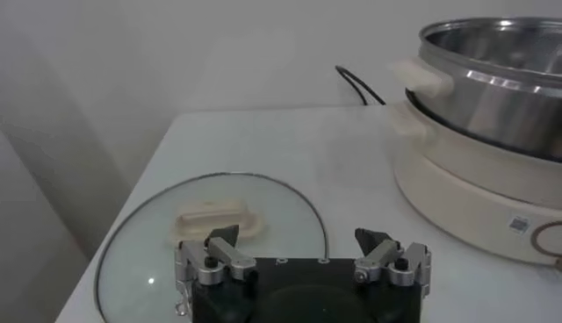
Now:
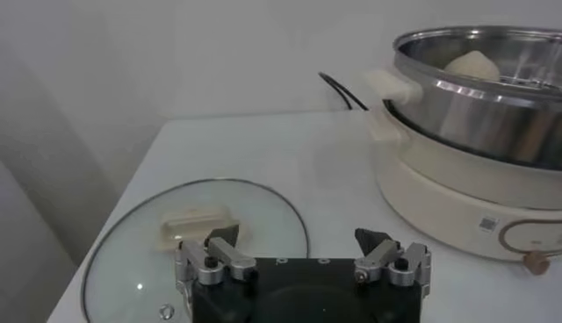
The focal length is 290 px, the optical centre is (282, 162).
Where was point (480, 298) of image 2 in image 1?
[510, 303]
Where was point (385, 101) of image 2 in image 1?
[408, 94]
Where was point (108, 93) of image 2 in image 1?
[121, 85]
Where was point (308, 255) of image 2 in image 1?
[326, 253]
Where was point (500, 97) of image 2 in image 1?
[537, 88]
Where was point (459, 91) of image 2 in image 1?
[492, 82]
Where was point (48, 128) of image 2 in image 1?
[62, 120]
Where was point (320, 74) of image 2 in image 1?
[336, 67]
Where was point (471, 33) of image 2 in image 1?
[503, 25]
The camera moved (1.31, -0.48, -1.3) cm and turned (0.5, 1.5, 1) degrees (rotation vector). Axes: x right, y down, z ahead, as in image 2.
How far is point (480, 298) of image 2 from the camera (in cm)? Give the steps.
Match in image 1: (510, 303)
Lens distortion: small
Corrected for the turn = (510, 303) rotated by (-0.5, -1.5, -1) degrees = (501, 299)
Parallax in x = 501 - 480 = 21 px
Pixels from centre = 501 - 282 = 219 px
Depth = (focal length × move right - pixels from centre × move ahead) / parallax = (290 × 1.31 - 219 × (-1.3)) / 21 = (379.9 - (-284.7)) / 21 = 664.6 / 21 = 31.6 cm
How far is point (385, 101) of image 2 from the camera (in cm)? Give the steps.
Match in image 1: (408, 94)
Lens distortion: small
Corrected for the turn = (408, 94) rotated by (-0.5, -1.5, -1) degrees = (398, 95)
Parallax in x = 398 - 385 = 13 px
Pixels from centre = 398 - 282 = 116 px
Depth = (focal length × move right - pixels from centre × move ahead) / parallax = (290 × 1.31 - 116 × (-1.3)) / 13 = (379.9 - (-150.8)) / 13 = 530.7 / 13 = 40.8 cm
